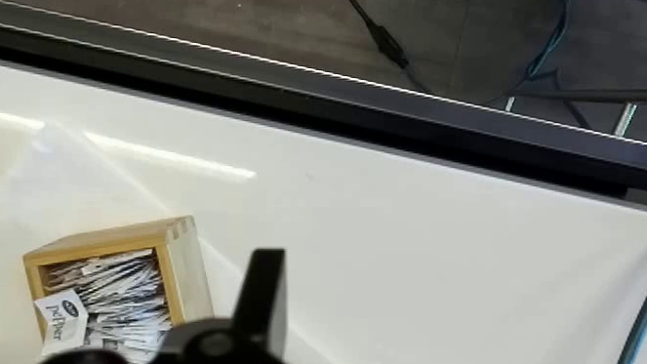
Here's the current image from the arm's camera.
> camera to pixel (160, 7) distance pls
1334 millimeters
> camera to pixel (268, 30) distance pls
1326 millimeters
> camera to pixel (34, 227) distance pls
506 millimeters
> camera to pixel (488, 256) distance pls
476 millimeters
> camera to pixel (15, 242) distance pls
509 millimeters
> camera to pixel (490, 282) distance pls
478 millimeters
